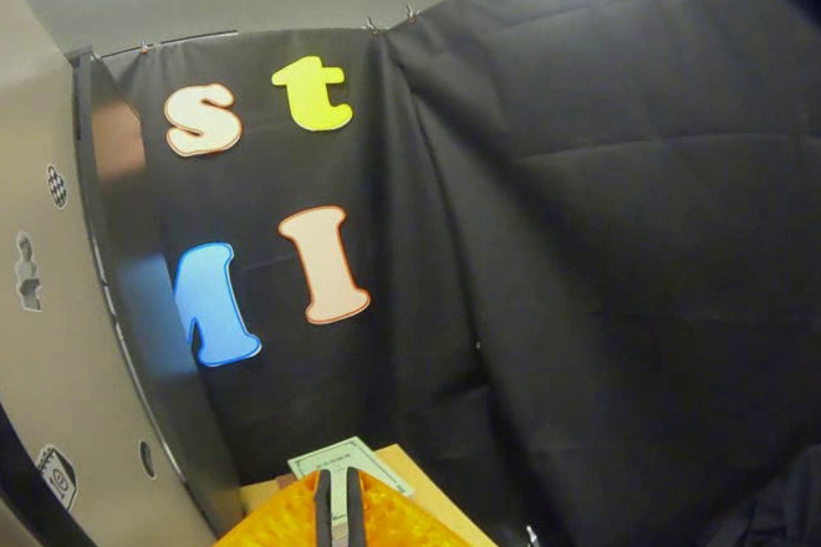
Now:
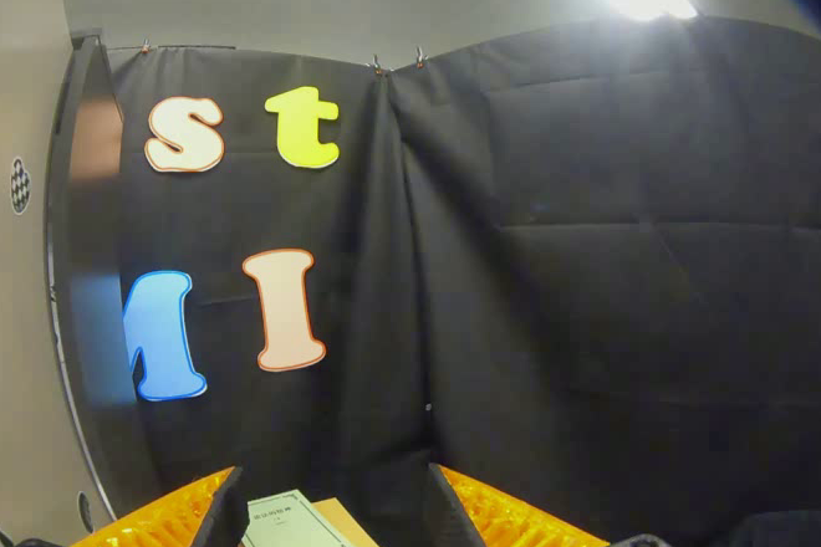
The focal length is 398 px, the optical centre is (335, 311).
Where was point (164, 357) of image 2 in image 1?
[218, 324]
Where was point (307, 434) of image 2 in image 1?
[364, 382]
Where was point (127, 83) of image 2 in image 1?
[136, 84]
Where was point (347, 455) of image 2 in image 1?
[404, 400]
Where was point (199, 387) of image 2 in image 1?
[254, 347]
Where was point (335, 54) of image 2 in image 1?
[330, 21]
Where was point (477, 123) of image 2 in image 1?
[477, 65]
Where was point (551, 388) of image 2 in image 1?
[593, 315]
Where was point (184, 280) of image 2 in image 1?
[226, 250]
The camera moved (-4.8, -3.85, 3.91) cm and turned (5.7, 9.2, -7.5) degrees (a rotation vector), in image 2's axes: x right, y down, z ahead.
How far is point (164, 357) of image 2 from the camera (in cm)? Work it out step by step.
In image 1: (218, 324)
Lens distortion: too large to triangulate
Depth by eye ≈ 77.3 cm
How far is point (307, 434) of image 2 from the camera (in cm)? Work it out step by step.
In image 1: (364, 382)
Lens distortion: too large to triangulate
Depth by eye ≈ 93.3 cm
